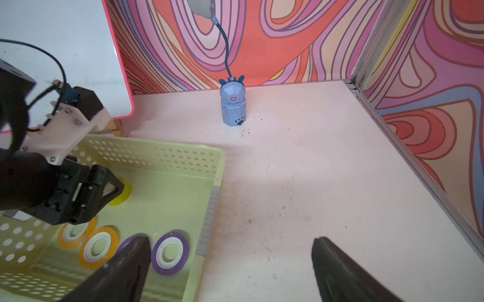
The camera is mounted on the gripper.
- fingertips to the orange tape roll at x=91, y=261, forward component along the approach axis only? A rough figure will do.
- 10 centimetres
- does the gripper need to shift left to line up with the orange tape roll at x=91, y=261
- Yes
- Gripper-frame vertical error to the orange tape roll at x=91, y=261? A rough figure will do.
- Down 17 centimetres
